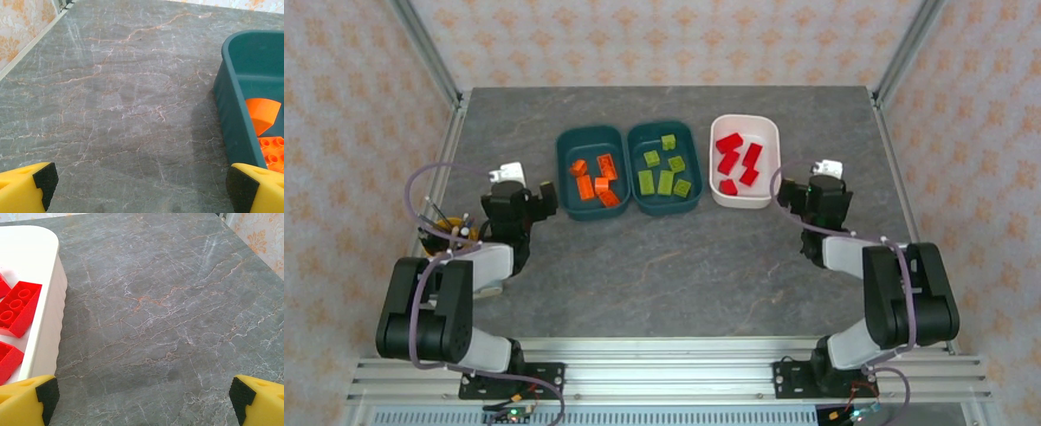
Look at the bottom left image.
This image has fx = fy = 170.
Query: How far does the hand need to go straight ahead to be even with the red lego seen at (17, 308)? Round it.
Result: 10 cm.
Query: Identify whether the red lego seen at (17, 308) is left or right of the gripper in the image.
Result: Left.
